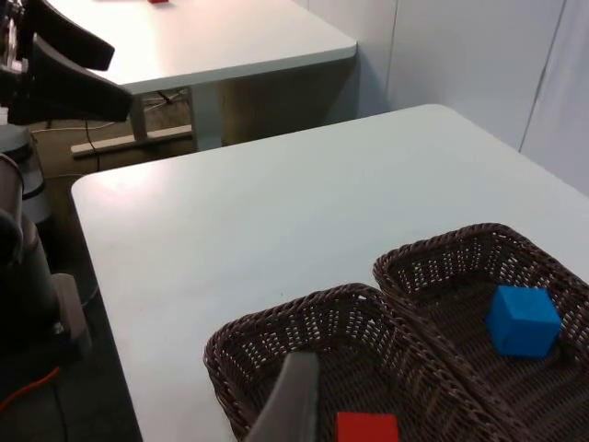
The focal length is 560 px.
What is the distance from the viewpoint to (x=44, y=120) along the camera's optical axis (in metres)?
0.356

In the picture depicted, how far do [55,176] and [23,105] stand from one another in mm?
2032

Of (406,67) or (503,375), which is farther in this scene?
(406,67)

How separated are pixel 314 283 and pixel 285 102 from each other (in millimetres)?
1075

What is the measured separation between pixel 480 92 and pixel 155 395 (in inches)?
29.54

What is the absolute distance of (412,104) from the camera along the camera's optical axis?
1.169 m

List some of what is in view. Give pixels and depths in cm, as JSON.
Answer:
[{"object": "blue cube", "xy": [524, 320], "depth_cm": 54.1}, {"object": "red cube", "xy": [367, 428], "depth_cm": 45.3}]

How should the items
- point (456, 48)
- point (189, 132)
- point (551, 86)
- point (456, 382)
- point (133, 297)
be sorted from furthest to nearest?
1. point (189, 132)
2. point (456, 48)
3. point (551, 86)
4. point (133, 297)
5. point (456, 382)

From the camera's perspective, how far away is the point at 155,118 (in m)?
2.628

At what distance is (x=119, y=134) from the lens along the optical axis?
2472mm

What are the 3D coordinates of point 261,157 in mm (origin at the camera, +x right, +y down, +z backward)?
(-51, -128, -903)

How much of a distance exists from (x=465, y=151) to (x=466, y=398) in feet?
1.821

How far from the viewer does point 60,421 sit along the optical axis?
138.4cm

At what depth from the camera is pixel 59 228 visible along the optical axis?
1.950 m

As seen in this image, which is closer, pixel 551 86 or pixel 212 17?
pixel 551 86

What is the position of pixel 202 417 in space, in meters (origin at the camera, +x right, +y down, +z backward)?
(-0.084, 0.169, -0.527)

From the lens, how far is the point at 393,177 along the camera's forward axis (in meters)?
0.868

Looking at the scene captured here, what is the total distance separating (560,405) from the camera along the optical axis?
52.9cm
